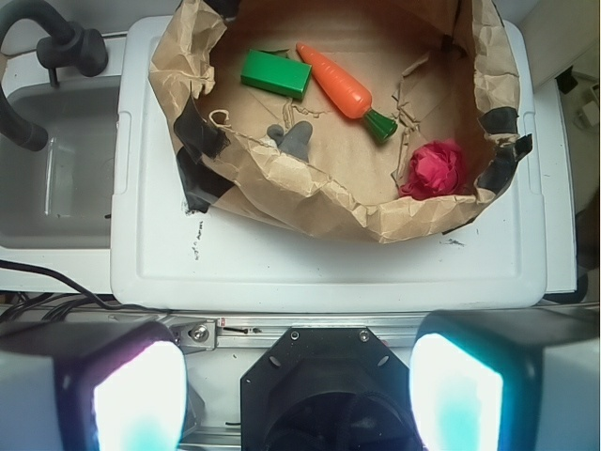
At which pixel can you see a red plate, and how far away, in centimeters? I don't see the red plate anywhere in the frame.
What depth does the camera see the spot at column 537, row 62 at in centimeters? approx. 29.4 cm
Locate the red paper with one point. column 435, row 169
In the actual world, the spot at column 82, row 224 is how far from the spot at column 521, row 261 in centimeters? approx. 45.9 cm
